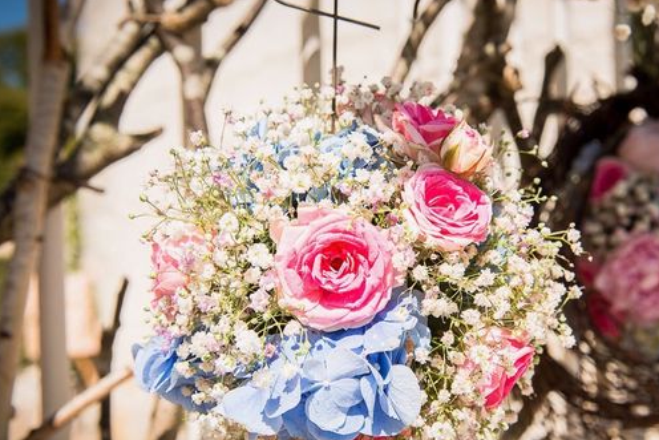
> Not the pixel distance, the real one: how far is the large pink rose at pixel (332, 269) from the twig at pixel (108, 414)? I need it in cm. Digits only.
30.6
> Not the pixel distance, the real one: how far is the floral ball arrangement at pixel (350, 289) from the blue hydrangea petal at pixel (249, 410)? I need it in cm. Digits only.
6.8
> Not the pixel distance, the real one: how far is point (315, 190) from point (626, 410)? I need it in cm. Digits only.
33.3
> Not the pixel distance, the real one: how far is point (330, 332) from point (331, 323)? I need it in cm. Digits only.
1.3
